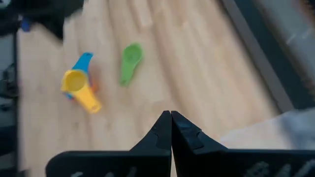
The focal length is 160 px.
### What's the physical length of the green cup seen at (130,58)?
The overall length of the green cup seen at (130,58) works out to 12.6 centimeters.

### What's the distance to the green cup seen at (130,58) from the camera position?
The distance between the lens and the green cup seen at (130,58) is 50.0 centimeters.

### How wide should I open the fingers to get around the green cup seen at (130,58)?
The true width of the green cup seen at (130,58) is 5.0 centimeters.

